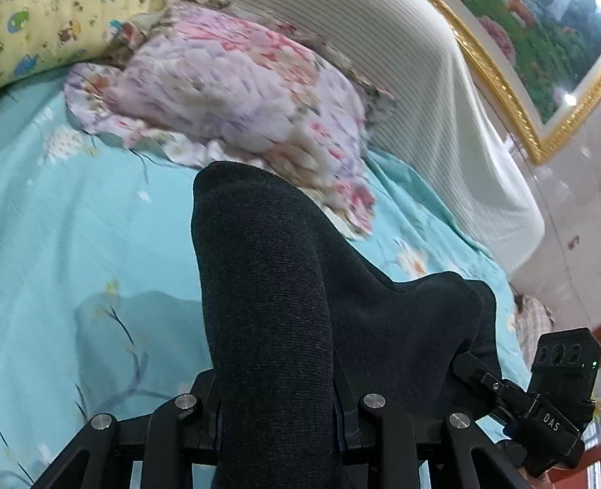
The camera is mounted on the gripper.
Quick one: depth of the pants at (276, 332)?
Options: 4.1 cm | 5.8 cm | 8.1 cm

8.1 cm

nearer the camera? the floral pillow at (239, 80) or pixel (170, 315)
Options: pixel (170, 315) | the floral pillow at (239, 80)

pixel (170, 315)

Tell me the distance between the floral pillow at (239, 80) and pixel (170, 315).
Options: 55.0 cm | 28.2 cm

28.2 cm

